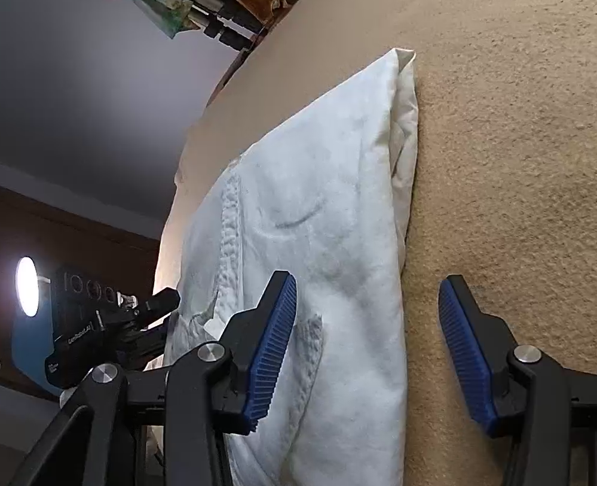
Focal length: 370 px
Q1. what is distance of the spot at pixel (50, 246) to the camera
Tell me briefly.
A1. 148.7cm.

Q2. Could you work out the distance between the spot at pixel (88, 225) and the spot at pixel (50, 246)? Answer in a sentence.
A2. It's about 24.2cm.

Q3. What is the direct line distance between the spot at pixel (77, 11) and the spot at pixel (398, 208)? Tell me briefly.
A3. Close to 68.7cm.

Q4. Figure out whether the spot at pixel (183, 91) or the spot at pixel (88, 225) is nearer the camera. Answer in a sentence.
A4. That's the spot at pixel (183, 91).

